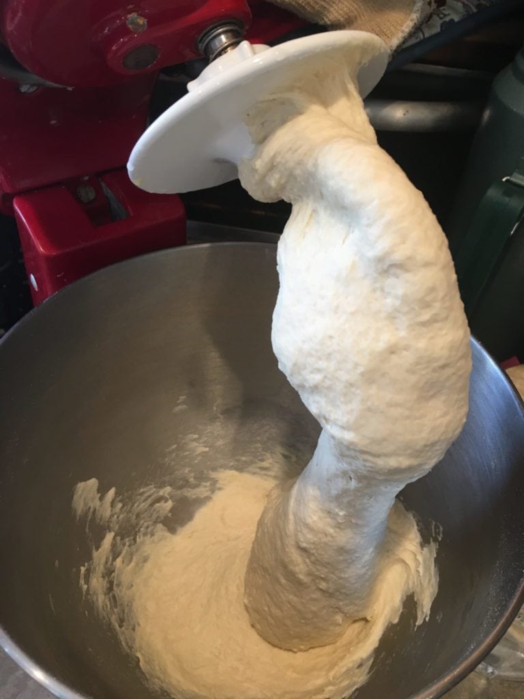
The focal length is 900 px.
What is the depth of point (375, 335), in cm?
29.3
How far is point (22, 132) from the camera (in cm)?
37.4
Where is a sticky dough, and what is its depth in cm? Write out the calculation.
Position in the image: (349, 353)
Edge pixels: (332, 639), (353, 77)
Size in pixels = √((353 − 332)² + (639 − 77)²) = 562 px
Real size ≈ 18.9 cm
Depth = focal length × real size / size in pixels = 900 × 18.9 / 562 = 30.3 cm
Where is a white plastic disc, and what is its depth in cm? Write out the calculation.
Position in the image: (224, 110)
Edge pixels: (129, 177), (367, 33)
Size in pixels = √((367 − 129)² + (177 − 33)²) = 278 px
Real size ≈ 9.3 cm
Depth = focal length × real size / size in pixels = 900 × 9.3 / 278 = 30.1 cm
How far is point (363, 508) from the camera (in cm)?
35.3
